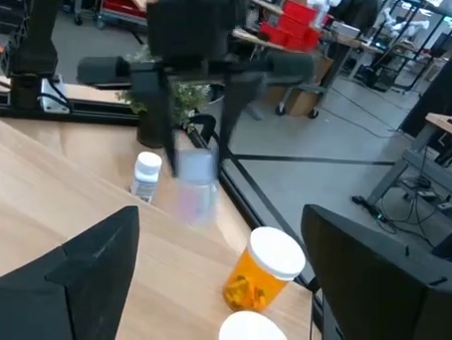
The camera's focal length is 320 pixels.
(1) Could you check whether the gripper is right or left of the orange medicine bottle at (272,261) in this image?
Solution: Left
(2) Which way along the image's horizontal axis does the orange medicine bottle at (272,261) need to go to meet the white-capped bottle at (148,160)? Reply with left or right.
Solution: Left
(3) Would a 80cm advance along the gripper axis leave the fingertips short of the level of the white-capped bottle at (148,160)?
Solution: Nope
(4) Looking at the picture, is the white-capped bottle at (148,160) down or up from the orange medicine bottle at (272,261)? Just say which.
Solution: Up
(5) Would getting the white-capped bottle at (148,160) to the orange medicine bottle at (272,261) involve moving it closer to the camera or farther from the camera?
Solution: Closer
